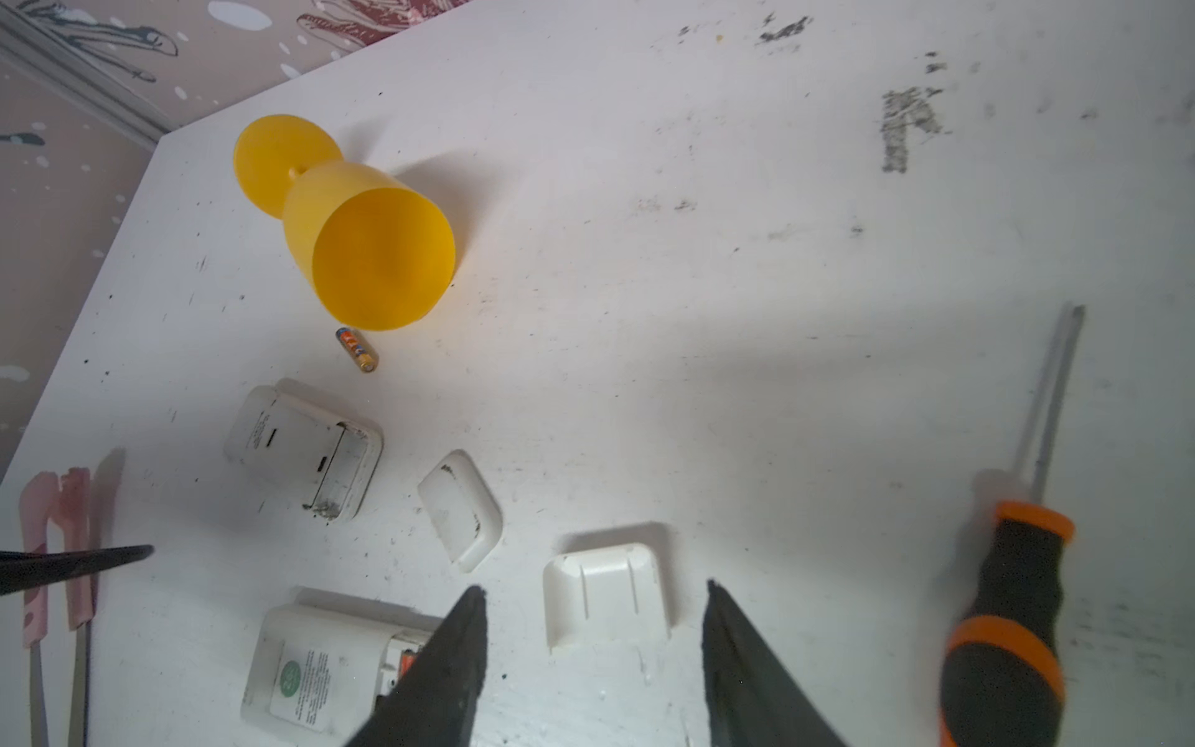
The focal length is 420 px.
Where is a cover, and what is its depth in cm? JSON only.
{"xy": [607, 610], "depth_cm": 18.2}
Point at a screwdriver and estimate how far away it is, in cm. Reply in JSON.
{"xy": [1009, 621], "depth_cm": 12.6}
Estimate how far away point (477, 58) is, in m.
0.347
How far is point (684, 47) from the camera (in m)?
0.266
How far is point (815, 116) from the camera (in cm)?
21.8
